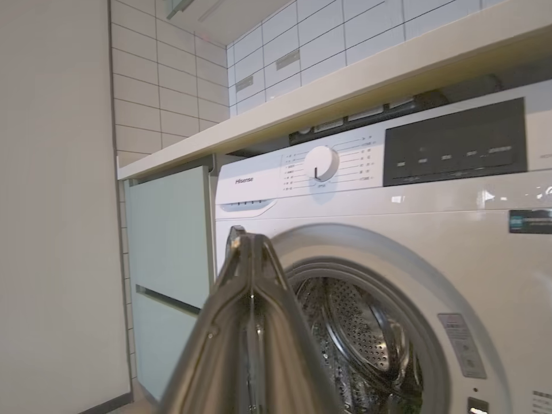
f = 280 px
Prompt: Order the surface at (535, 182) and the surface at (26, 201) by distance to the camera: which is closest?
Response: the surface at (535, 182)

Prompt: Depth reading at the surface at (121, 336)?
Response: 41.0 inches

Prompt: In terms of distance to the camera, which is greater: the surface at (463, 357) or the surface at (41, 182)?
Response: the surface at (41, 182)

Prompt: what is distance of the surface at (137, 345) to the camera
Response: 41.3 inches

